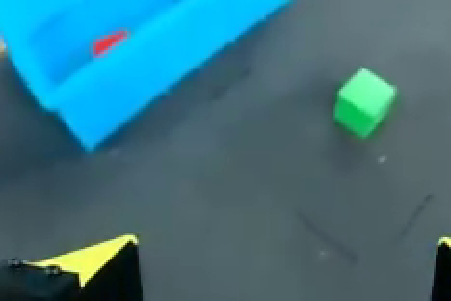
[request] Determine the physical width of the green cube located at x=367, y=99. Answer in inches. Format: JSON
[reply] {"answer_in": 1.3}
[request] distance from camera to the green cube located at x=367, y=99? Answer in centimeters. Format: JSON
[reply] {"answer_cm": 26.9}
